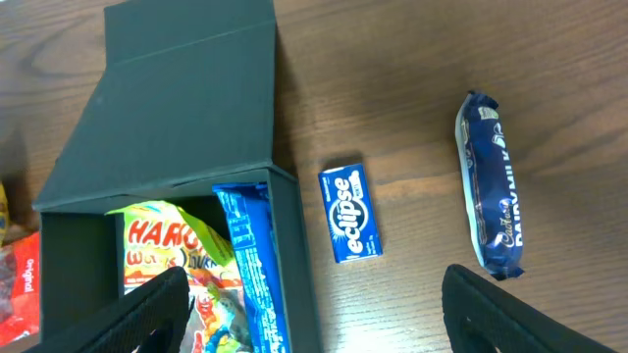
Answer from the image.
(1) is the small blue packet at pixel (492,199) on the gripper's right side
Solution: yes
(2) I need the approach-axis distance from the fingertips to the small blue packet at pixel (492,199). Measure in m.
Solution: 0.141
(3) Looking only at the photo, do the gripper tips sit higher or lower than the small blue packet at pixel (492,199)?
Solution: lower
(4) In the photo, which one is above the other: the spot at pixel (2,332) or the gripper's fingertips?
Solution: the gripper's fingertips
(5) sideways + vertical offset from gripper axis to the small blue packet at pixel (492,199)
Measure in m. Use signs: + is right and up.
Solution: 0.137, -0.046
